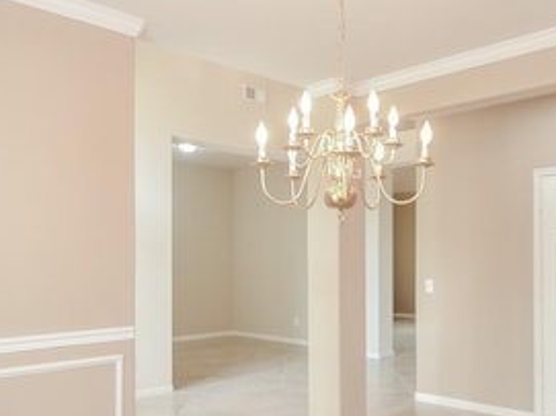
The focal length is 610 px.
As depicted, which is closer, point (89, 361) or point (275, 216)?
point (89, 361)

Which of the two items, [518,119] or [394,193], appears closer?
[518,119]

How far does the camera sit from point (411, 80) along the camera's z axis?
4.64 metres

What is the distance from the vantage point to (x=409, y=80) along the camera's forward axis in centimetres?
465

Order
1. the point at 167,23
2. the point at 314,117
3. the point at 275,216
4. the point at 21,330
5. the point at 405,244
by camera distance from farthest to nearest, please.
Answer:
the point at 405,244
the point at 275,216
the point at 314,117
the point at 167,23
the point at 21,330

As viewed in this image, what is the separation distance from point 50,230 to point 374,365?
18.8ft

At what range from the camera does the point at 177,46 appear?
4.22 m

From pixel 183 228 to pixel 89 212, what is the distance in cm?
669

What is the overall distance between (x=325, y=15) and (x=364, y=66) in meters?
0.99

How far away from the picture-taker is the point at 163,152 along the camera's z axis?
6.24 meters

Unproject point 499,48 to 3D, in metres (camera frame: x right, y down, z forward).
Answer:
(1.47, -1.05, 4.07)

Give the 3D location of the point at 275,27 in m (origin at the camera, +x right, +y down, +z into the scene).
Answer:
(-0.01, -1.11, 3.87)

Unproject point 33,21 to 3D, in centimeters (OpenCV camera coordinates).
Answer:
(-130, -99, 334)

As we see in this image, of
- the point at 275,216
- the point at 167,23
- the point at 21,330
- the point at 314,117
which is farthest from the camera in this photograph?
the point at 275,216

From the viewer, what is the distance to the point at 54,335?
3.28 metres

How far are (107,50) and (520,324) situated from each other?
406 centimetres

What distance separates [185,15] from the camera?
3.69m

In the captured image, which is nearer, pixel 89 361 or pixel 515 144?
pixel 89 361

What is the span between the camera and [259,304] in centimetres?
1043

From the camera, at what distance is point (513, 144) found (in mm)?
5438

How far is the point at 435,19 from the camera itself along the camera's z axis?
145 inches

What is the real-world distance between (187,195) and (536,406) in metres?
6.69

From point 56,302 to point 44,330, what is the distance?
0.17 metres
